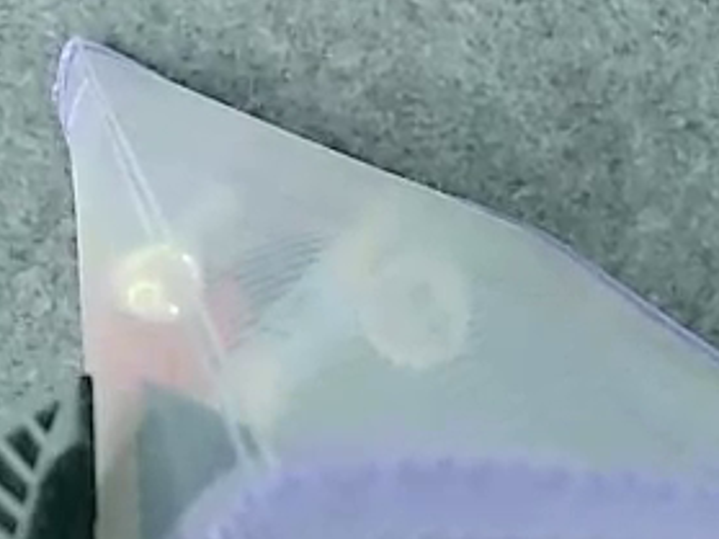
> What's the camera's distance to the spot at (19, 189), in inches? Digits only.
10.6
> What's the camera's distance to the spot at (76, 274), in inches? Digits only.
10.8
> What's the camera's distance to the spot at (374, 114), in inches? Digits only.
11.6
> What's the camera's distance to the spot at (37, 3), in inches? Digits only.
10.6
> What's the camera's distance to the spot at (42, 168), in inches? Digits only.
10.6
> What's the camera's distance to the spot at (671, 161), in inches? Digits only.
12.6
